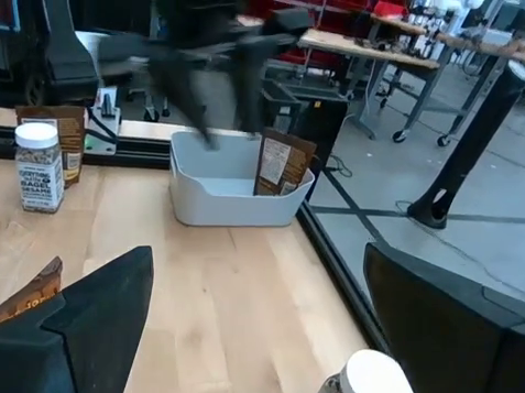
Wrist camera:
With the gripper camera fixed, should the white-lidded jar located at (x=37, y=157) be shifted right or left to centre it horizontally? Right
one word, left or right: which side of the white-lidded jar is the brown packet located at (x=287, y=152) on in the picture? Right
For the white-lidded jar to end up at the white rectangular plastic tray located at (x=214, y=199), does it shift right or left? Right
